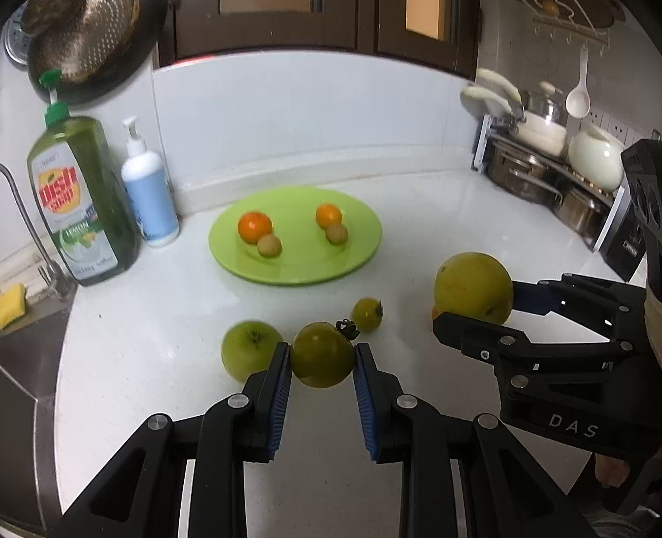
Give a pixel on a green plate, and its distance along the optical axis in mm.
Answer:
[351, 255], 306 mm

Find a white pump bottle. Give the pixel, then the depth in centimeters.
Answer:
(148,193), 27.8 centimeters

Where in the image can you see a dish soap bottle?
(81,202)

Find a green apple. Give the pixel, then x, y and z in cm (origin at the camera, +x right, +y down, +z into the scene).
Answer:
(245, 348), at (-5.9, 5.4, 17.5)

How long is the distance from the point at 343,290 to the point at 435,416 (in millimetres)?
219

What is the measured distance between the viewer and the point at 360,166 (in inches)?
19.81

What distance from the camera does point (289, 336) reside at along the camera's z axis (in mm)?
237

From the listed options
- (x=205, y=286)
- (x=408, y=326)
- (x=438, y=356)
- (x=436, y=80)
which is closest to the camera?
(x=438, y=356)

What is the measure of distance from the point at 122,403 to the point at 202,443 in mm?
199

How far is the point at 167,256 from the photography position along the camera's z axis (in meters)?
0.320

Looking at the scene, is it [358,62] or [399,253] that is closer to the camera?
[399,253]

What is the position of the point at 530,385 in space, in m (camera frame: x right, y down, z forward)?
(0.071, 0.040, 0.070)

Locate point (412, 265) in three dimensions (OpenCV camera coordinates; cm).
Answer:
(9.9, -0.5, 32.0)

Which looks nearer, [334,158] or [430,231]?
[430,231]

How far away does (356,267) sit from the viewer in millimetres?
286

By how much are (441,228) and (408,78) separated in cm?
31.9

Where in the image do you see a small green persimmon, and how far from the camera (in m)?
[322, 354], 0.104 m

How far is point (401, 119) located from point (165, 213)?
0.472 metres

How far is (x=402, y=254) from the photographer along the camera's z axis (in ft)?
1.103

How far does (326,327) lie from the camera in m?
0.113

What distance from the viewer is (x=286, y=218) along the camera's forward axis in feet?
1.247

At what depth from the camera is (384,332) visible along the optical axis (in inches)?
9.60
